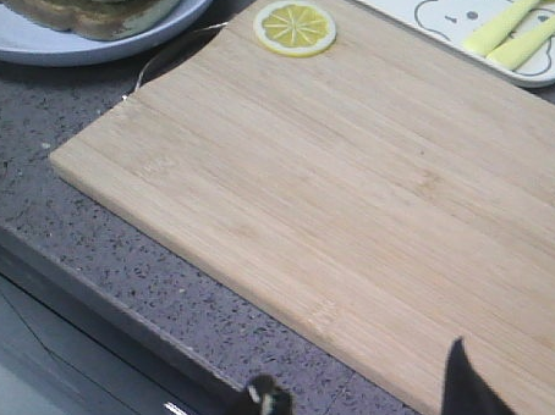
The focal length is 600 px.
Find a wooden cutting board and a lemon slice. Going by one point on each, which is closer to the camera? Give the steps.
Wooden cutting board: pixel (393, 198), depth ≈ 35.9 cm
Lemon slice: pixel (295, 27), depth ≈ 42.8 cm
Comparison: 35.9 < 42.8
Answer: wooden cutting board
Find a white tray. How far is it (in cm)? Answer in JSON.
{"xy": [430, 1], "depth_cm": 49.1}
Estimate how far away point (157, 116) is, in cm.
37.4
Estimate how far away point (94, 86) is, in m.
0.406
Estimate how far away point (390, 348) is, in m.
0.306
